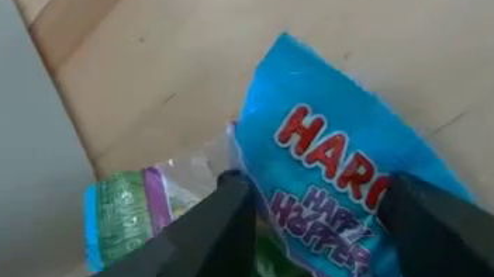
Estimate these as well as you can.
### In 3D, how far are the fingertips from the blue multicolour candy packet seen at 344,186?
Roughly 1.2 centimetres.

